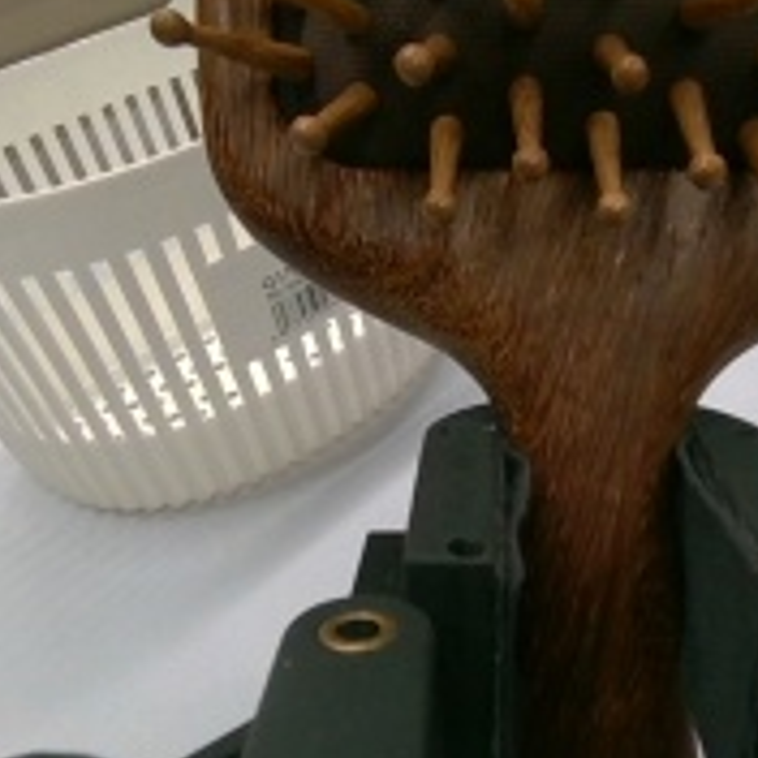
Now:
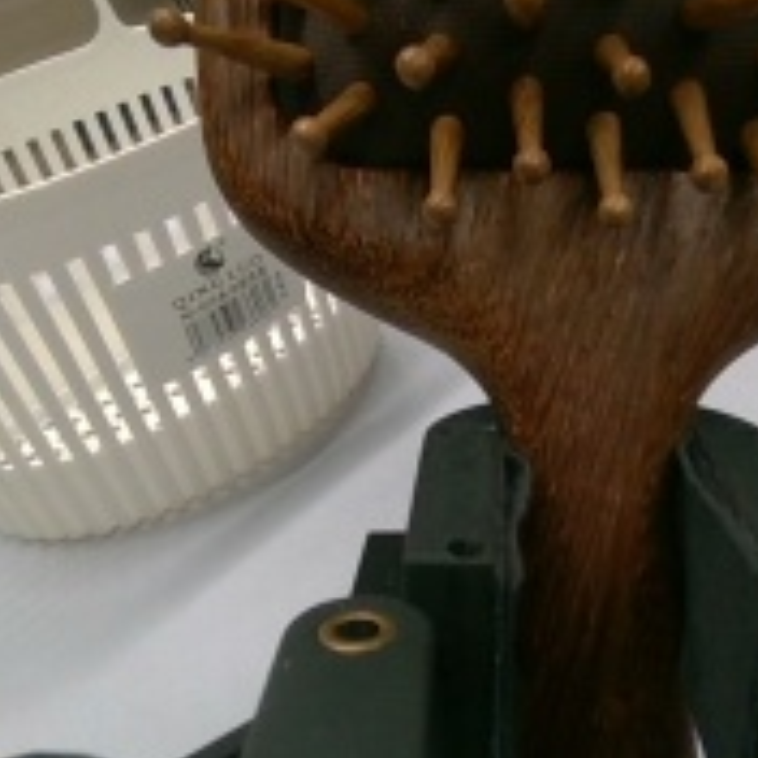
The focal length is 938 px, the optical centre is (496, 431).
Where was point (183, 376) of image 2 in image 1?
[266, 354]
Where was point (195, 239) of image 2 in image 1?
hidden
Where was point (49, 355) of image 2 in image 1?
[135, 330]
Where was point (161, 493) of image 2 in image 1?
[236, 468]
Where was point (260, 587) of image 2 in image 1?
[337, 568]
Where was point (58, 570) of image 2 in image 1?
[134, 541]
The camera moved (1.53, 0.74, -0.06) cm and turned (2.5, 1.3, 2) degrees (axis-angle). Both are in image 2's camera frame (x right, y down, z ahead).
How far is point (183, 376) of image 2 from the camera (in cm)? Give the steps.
In image 1: (266, 354)
Lens distortion: small
Without the rotation = (266, 354) rotated by (-2.5, -1.3, -2) degrees = (242, 403)
Shift in x = 242 - 183 = 59 px
Pixels from centre = 242 - 496 = -254 px
Depth = (focal length * move right - pixels from centre * move ahead) / shift = (938 * 1.53 - (-254) * (-0.06)) / 59 = (1435.14 - 15.24) / 59 = 1419.9 / 59 = 24.1 cm
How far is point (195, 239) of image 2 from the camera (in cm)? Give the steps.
In image 1: hidden, so can't triangulate
Estimated depth: about 23.0 cm
